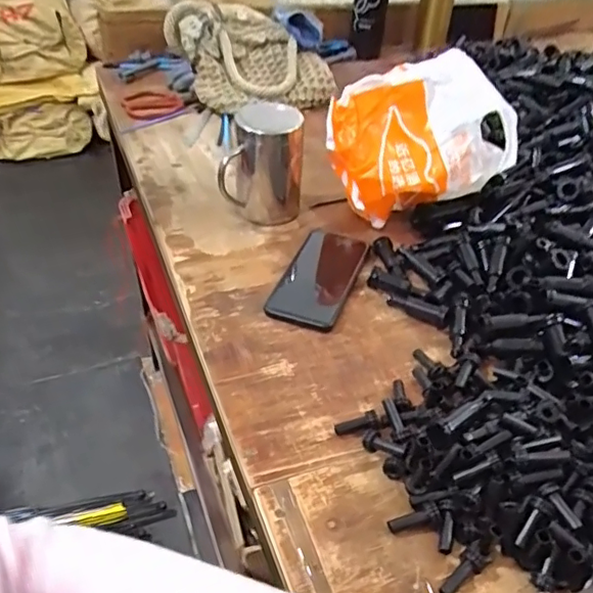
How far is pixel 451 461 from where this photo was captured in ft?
1.444

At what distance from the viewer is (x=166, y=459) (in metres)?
1.297

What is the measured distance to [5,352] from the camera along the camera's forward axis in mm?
1533

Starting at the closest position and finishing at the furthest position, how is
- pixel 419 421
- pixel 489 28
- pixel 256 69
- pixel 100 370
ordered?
1. pixel 419 421
2. pixel 256 69
3. pixel 489 28
4. pixel 100 370

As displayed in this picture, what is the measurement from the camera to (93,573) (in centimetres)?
31.6

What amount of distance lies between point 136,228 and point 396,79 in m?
0.636

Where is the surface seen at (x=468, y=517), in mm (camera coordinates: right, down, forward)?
(128, 165, 414)

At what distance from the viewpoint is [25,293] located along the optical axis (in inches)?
66.51

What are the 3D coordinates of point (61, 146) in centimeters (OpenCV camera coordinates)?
(-84.1, -52.8, 216.4)

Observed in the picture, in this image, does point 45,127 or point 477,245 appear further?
point 45,127

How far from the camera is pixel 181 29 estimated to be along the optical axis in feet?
3.124

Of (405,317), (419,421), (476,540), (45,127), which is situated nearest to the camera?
(476,540)

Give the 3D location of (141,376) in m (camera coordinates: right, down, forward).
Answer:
(-0.380, 0.201, 1.418)

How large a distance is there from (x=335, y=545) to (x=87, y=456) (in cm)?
106.0

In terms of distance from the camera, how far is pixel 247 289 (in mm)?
626

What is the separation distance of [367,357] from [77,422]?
1040 mm

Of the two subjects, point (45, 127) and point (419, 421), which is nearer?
point (419, 421)

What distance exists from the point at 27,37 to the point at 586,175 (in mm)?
1875

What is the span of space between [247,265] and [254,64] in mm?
501

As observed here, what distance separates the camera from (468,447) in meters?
0.445

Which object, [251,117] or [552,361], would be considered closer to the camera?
[552,361]

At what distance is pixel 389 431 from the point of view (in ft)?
1.613

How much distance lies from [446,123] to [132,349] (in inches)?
44.40
